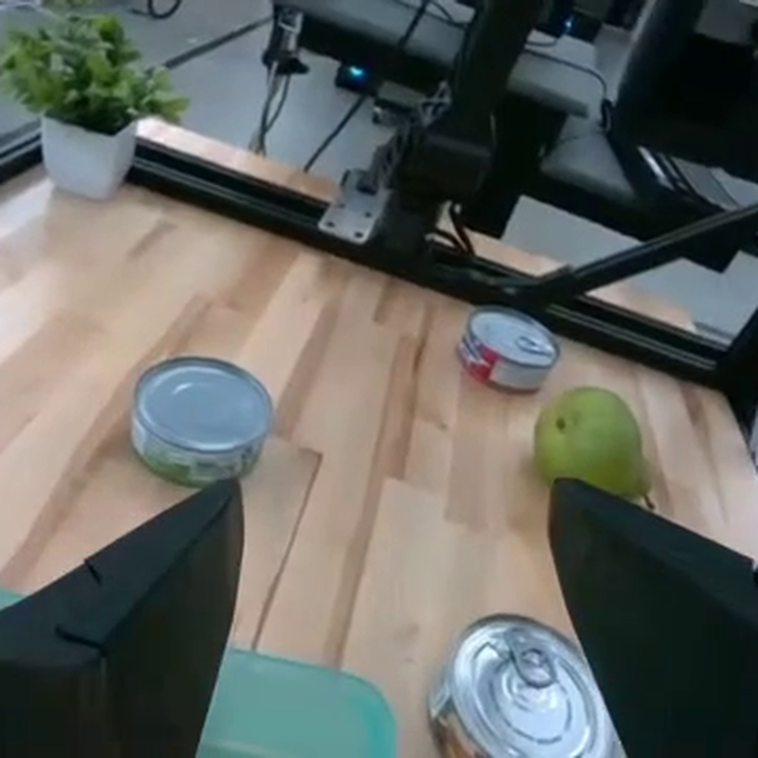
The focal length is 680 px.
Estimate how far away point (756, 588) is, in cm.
6.9
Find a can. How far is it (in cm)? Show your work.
Pixel: (201, 401)
Edge pixels: (131, 422), (270, 422)
Span in the image = 270 - 131 = 139 px
Real span ≈ 8.2 cm
Distance from the camera = focal length × real span / span in the image = 680 × 8.2 / 139 = 40.1 cm
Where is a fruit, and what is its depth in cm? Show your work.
Pixel: (590, 441)
Edge pixels: (535, 426), (640, 449)
Span in the image = √((640 - 535)² + (449 - 426)²) = 107 px
Real span ≈ 7.1 cm
Distance from the camera = focal length × real span / span in the image = 680 × 7.1 / 107 = 45.1 cm
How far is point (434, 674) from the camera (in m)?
0.356
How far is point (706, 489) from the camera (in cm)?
54.9
